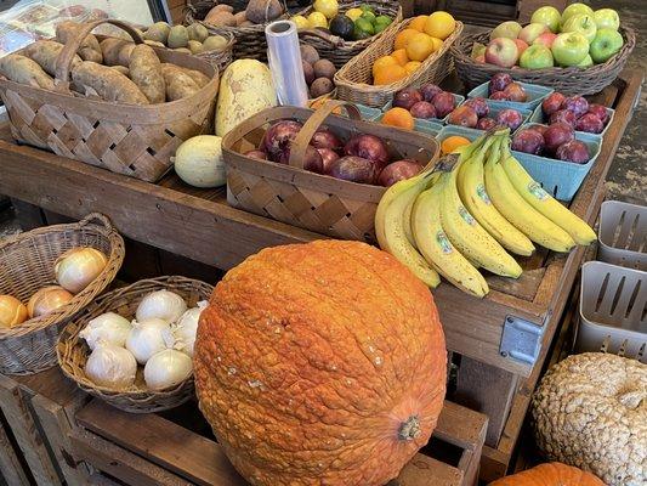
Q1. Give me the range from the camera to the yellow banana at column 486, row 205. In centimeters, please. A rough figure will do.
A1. Somewhere near 143 cm.

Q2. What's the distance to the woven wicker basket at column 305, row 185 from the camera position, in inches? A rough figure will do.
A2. Its depth is about 57 in.

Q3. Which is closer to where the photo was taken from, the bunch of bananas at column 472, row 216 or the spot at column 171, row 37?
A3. The closer one is the bunch of bananas at column 472, row 216.

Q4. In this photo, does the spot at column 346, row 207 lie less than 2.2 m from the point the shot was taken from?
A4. Yes.

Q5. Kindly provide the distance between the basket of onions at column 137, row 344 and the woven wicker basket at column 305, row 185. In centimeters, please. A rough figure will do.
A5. About 38 cm apart.

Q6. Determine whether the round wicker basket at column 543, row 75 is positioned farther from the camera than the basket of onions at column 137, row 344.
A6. Yes.

